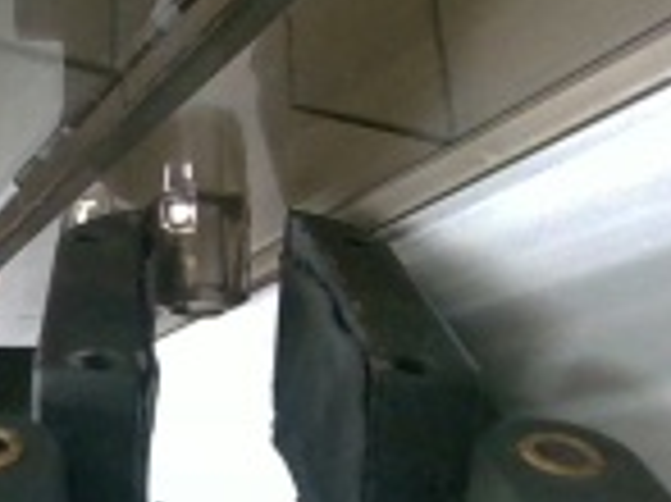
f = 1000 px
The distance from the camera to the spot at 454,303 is 3.5 inches.
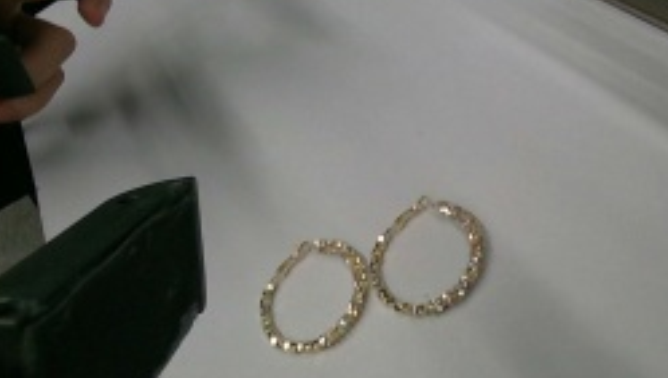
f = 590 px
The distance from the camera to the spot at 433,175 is 9.0 inches.
